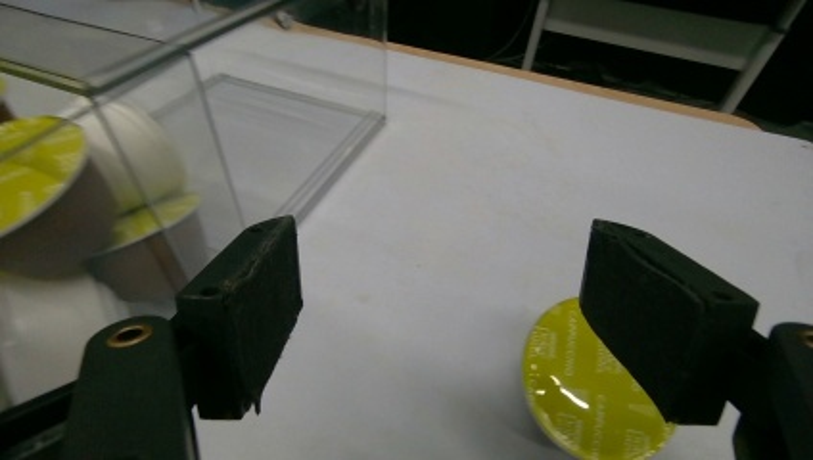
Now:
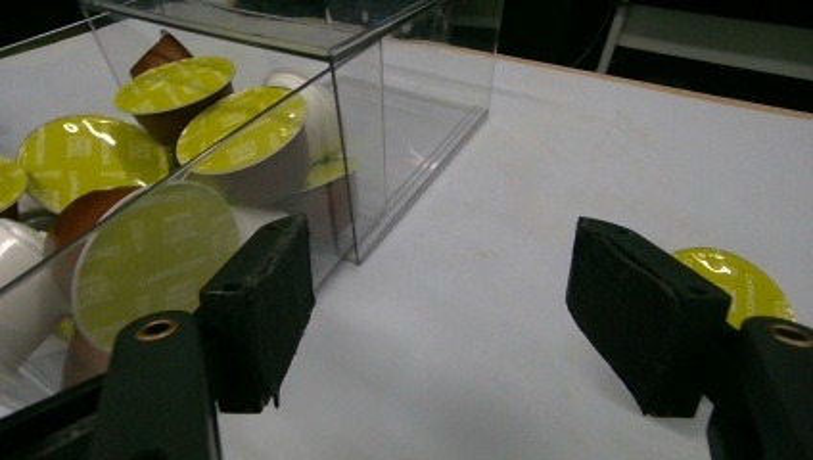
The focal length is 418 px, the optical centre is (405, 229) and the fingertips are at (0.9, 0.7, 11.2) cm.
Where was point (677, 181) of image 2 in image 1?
[580, 193]
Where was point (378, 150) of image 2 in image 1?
[225, 181]
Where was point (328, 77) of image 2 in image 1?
[97, 113]
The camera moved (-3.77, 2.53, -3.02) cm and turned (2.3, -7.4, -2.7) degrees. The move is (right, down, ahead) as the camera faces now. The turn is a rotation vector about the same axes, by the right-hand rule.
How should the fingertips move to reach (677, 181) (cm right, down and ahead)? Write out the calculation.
Same point in image 1: (580, 193)
Lens distortion: small
Without the rotation = (580, 193) rotated by (-2.3, 7.4, 2.7) degrees = (648, 218)
Disparity in y = 218 - 181 = 37 px
Pixels from centre = 218 - 229 = -11 px
Depth = (focal length * move down - pixels from centre * move ahead) / disparity = (418 * 2.53 - (-11) * (-3.02)) / 37 = (1057.54 - 33.22) / 37 = 1024.32 / 37 = 27.7 cm
Right of the camera ≈ 18.2 cm
Down from the camera ≈ -3.3 cm
From the fingertips = (right, down, depth) - fingertips = (18.2, -3.3, 27.7) - (0.9, 0.7, 11.2) = (17.3, -4.0, 16.5) cm
Between the fingers? no
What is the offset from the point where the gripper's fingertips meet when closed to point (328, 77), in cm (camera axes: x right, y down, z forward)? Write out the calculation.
Same point in image 1: (97, 113)
Lens distortion: small
Without the rotation = (97, 113) rotated by (-2.3, 7.4, 2.7) degrees = (181, 127)
Disparity in x = 181 - 328 = -147 px
Pixels from centre = 181 - 405 = -224 px
Depth = (focal length * move right - pixels from centre * move ahead) / disparity = (418 * (-3.77) - (-224) * (-3.02)) / (-147) = (-1575.86 - 676.48) / (-147) = -2252.34 / (-147) = 15.3 cm
Right of the camera = (x - centre x) * depth / focal length = (328 - 405) * 15.3 / 418 = -2.8 cm
Down from the camera = (y - centre y) * depth / focal length = (77 - 229) * 15.3 / 418 = -5.6 cm
From the fingertips = (right, down, depth) - fingertips = (-2.8, -5.6, 15.3) - (0.9, 0.7, 11.2) = (-3.7, -6.3, 4.1) cm
Between the fingers? no
